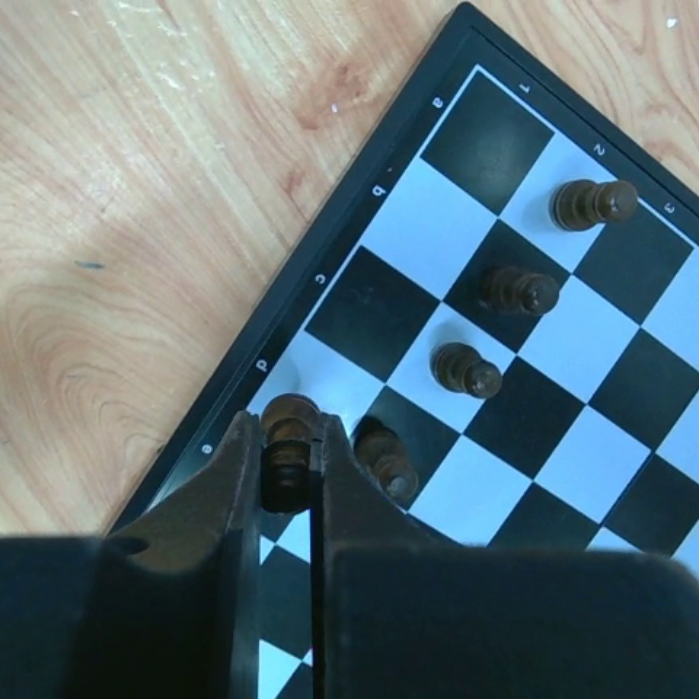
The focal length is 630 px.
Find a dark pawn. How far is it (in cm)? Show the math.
Position in the image: (589, 203)
Opposite edges: (551, 205), (637, 205)
Size in pixels = 637 − 551 = 86 px
Actual size ≈ 2.6 cm
Depth = focal length × actual size ÷ size in pixels = 630 × 2.6 ÷ 86 = 19.0 cm
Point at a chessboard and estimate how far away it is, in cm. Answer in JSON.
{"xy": [673, 423], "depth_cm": 21.7}
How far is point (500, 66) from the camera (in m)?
0.188
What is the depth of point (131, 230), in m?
0.198
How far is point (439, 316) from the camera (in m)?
0.198
